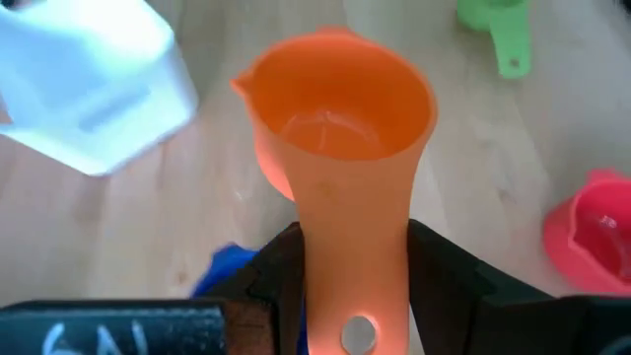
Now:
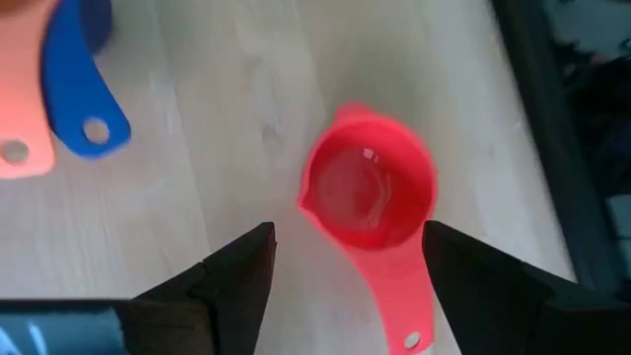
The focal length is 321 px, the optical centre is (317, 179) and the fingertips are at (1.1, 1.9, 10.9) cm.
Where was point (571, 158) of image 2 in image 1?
out of view
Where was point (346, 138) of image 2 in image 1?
[592, 200]
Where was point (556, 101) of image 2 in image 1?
out of view
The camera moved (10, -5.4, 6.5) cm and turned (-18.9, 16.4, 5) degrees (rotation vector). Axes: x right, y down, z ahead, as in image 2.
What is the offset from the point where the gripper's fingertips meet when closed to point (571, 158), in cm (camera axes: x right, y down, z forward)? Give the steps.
Match in image 1: out of view, so can't triangulate
Depth by eye ≈ 23.7 cm
Right of the camera ≈ 19.0 cm
Down from the camera ≈ -1.6 cm
From the fingertips = (right, down, depth) - fingertips = (19.0, -1.6, 23.7) - (1.1, 1.9, 10.9) = (17.9, -3.5, 12.8) cm
Between the fingers? no
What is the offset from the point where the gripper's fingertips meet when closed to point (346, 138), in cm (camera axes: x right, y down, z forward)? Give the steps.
Match in image 1: (592, 200)
Lens distortion: small
With the camera's turn undone = (592, 200) rotated by (18.9, -16.4, -5) degrees = (465, 80)
Shift in x = 465 - 346 = 119 px
Pixels from centre = 465 - 317 = 148 px
Depth = (focal length * move right - pixels from centre * move ahead) / shift = (321 * 10 - 148 * 6.5) / 119 = (3210 - 962) / 119 = 2248 / 119 = 18.9 cm
Right of the camera = (x - centre x) * depth / focal length = (346 - 317) * 18.9 / 321 = 1.7 cm
Down from the camera = (y - centre y) * depth / focal length = (138 - 179) * 18.9 / 321 = -2.4 cm
From the fingertips = (right, down, depth) - fingertips = (1.7, -2.4, 18.9) - (1.1, 1.9, 10.9) = (0.6, -4.3, 8.0) cm
Between the fingers? no
